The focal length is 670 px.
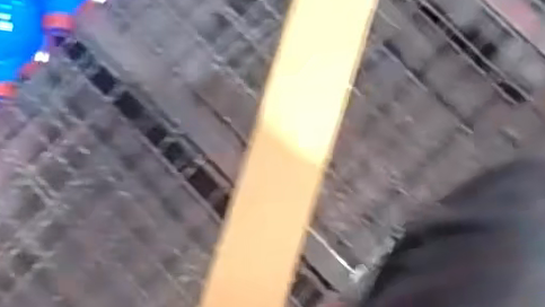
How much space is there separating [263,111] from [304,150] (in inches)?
2.13

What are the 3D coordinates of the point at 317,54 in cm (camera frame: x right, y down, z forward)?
(4.2, -9.0, 63.5)

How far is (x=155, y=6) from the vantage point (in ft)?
2.210

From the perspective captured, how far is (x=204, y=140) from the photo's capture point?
2.103 feet

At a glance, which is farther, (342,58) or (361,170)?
(361,170)

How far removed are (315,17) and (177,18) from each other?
0.444ft

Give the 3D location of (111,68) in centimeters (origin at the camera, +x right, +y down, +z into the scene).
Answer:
(-15.6, -8.1, 66.0)

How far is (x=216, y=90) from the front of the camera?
0.652 metres

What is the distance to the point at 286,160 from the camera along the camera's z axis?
61.8cm

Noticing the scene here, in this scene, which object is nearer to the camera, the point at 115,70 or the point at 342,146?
the point at 115,70

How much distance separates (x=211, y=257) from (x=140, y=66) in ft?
0.651

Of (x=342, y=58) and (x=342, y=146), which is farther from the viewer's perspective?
(x=342, y=146)

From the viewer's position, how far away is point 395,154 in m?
0.737

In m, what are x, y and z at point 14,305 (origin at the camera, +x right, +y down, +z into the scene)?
(-0.243, 0.143, 0.622)

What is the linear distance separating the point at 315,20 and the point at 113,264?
0.974 ft

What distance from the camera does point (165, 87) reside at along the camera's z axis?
654 mm

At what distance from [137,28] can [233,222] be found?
0.213m

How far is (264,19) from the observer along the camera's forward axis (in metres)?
0.672

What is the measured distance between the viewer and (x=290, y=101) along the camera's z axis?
2.063 feet

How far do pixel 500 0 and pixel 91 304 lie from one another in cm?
49.4

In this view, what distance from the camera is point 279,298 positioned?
599mm
